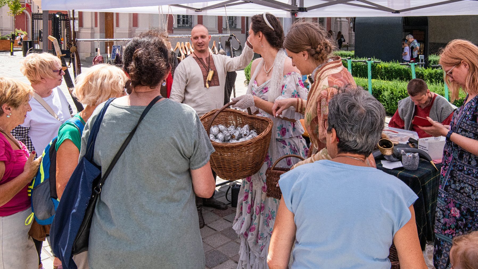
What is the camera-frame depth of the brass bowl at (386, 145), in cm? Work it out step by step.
Opposite edges: (385, 138), (385, 155)
Real size parallel to the image plane ≈ 13.3 cm
Size in pixels = 155 − 138 = 17 px
Focal length ≈ 400 px
Depth = focal length × real size / size in pixels = 400 × 13.3 / 17 = 312.9 cm
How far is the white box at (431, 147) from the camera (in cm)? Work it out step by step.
Opposite edges: (418, 143), (445, 143)
Real size parallel to the image plane ≈ 22.7 cm
Size in pixels = 445 − 418 = 27 px
Depth = focal length × real size / size in pixels = 400 × 22.7 / 27 = 336.3 cm
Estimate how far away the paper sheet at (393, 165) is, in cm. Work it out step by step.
Opposite edges: (382, 164), (402, 165)
Real size parallel to the image plane ≈ 16.3 cm
Size in pixels = √((402 − 382)² + (165 − 164)²) = 20 px
Depth = focal length × real size / size in pixels = 400 × 16.3 / 20 = 326.0 cm
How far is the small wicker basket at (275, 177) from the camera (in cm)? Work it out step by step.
Opposite edges: (293, 154), (267, 197)
Real size parallel to the image plane ≈ 31.8 cm
Size in pixels = √((293 − 267)² + (197 − 154)²) = 50 px
Depth = focal length × real size / size in pixels = 400 × 31.8 / 50 = 254.4 cm
